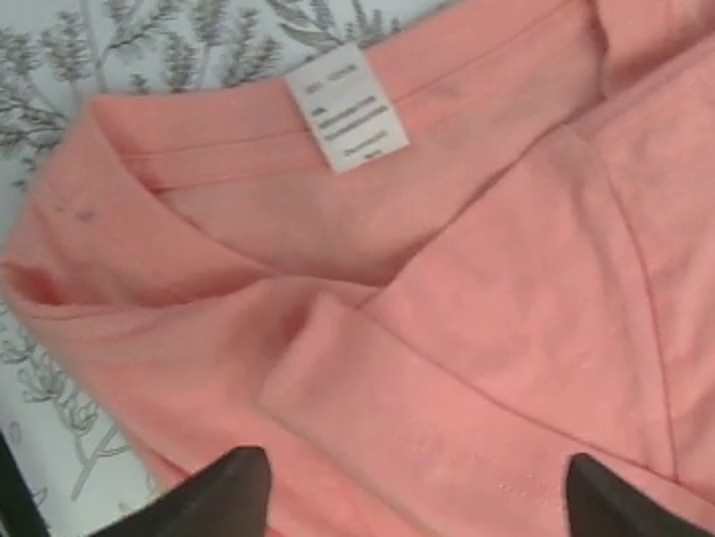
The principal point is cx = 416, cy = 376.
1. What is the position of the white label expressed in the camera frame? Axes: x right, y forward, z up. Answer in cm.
-2.2, 23.7, 8.1
